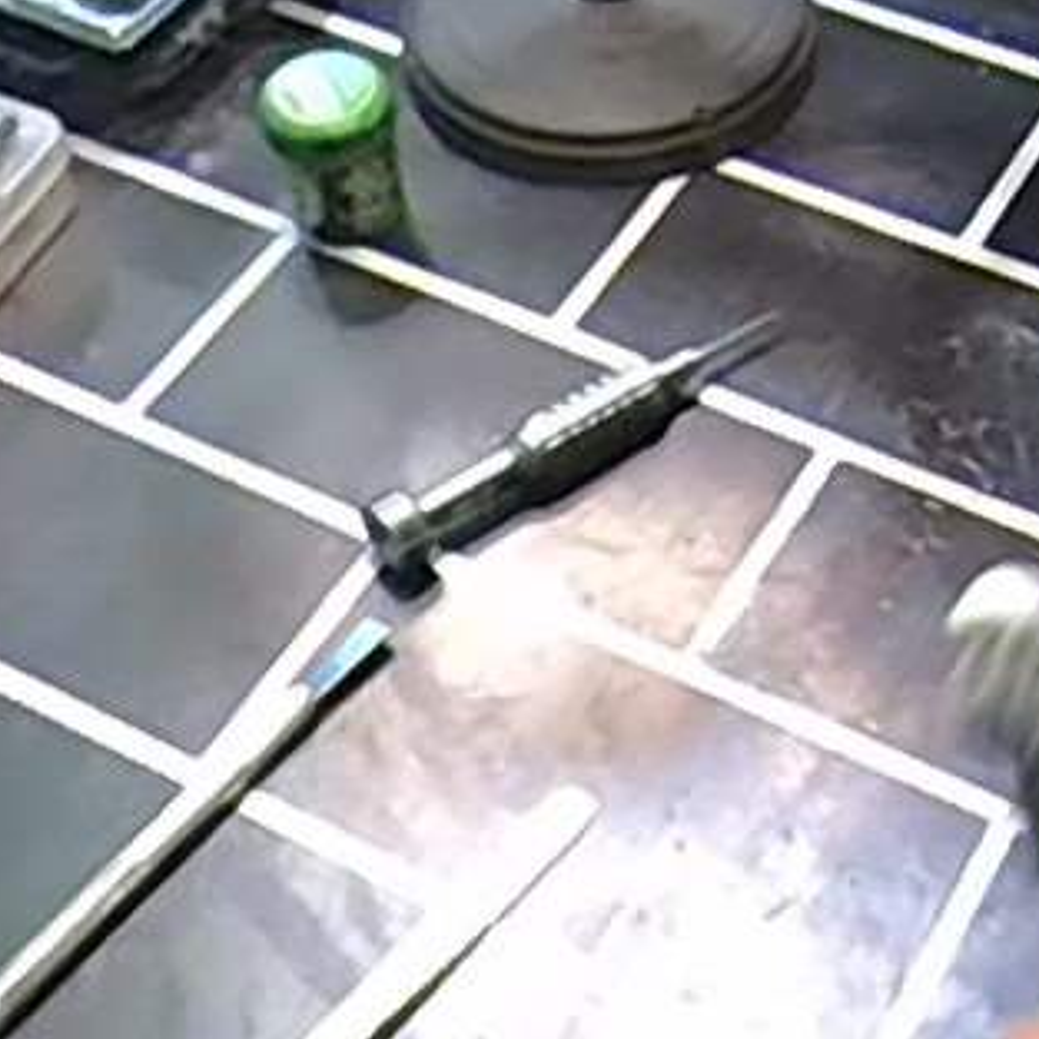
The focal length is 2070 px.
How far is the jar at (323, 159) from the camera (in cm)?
50.5
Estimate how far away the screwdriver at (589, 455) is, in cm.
47.0
